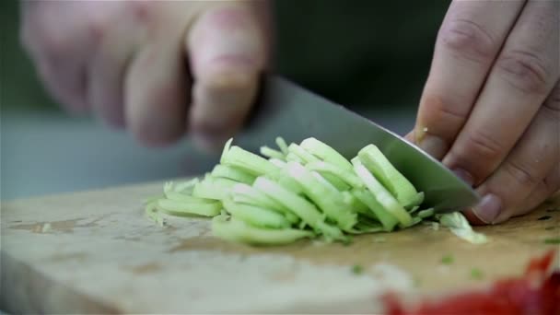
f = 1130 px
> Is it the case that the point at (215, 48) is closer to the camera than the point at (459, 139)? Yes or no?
no
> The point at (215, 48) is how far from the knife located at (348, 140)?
13.5 cm
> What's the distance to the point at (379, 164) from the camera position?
39.5 cm
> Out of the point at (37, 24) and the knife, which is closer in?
the knife
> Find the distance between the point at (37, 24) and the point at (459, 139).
30.1 cm
